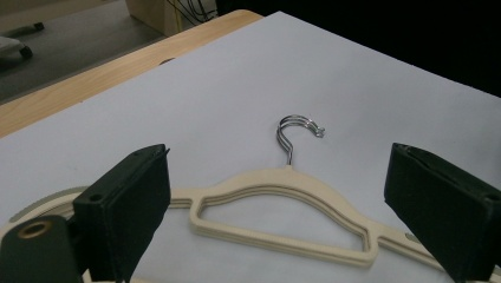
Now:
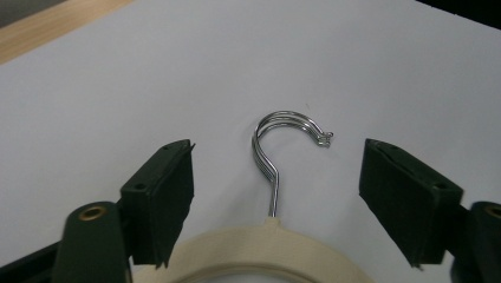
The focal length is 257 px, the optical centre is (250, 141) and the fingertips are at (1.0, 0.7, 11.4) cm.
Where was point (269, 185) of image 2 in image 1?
[286, 153]
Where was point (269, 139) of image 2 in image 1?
[287, 130]
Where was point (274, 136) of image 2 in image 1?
[290, 129]
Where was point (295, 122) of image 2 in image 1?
[302, 122]
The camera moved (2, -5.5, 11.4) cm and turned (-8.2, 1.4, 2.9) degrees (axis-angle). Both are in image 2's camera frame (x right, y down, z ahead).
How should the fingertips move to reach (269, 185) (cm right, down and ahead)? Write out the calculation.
Same point in image 1: (286, 153)
Lens distortion: small
With the camera's turn undone = (286, 153) rotated by (8.2, -1.4, -2.9) degrees = (279, 114)
Disparity in y = 114 - 185 = -71 px
Pixels from centre = 114 - 141 = -27 px
Depth = (focal length * move down - pixels from centre * move ahead) / disparity = (257 * (-5.5) - (-27) * 11.4) / (-71) = (-1413.5 - (-307.8)) / (-71) = -1105.7 / (-71) = 15.6 cm
Right of the camera = (x - centre x) * depth / focal length = (269 - 250) * 15.6 / 257 = 1.2 cm
Down from the camera = (y - centre y) * depth / focal length = (185 - 141) * 15.6 / 257 = 2.7 cm
Offset = (right, down, depth) - fingertips = (1.2, 2.7, 15.6) - (1.0, 0.7, 11.4) = (0.2, 2.0, 4.2) cm
Would closing now pinch that exact spot? no
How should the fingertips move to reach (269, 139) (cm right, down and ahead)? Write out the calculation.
Same point in image 1: (287, 130)
Lens distortion: small
With the camera's turn undone = (287, 130) rotated by (8.2, -1.4, -2.9) degrees = (280, 91)
Disparity in y = 91 - 139 = -48 px
Pixels from centre = 91 - 141 = -50 px
Depth = (focal length * move down - pixels from centre * move ahead) / disparity = (257 * (-5.5) - (-50) * 11.4) / (-48) = (-1413.5 - (-570)) / (-48) = -843.5 / (-48) = 17.6 cm
Right of the camera = (x - centre x) * depth / focal length = (269 - 250) * 17.6 / 257 = 1.3 cm
Down from the camera = (y - centre y) * depth / focal length = (139 - 141) * 17.6 / 257 = -0.1 cm
Offset = (right, down, depth) - fingertips = (1.3, -0.1, 17.6) - (1.0, 0.7, 11.4) = (0.3, -0.8, 6.2) cm
Would closing now pinch that exact spot? no
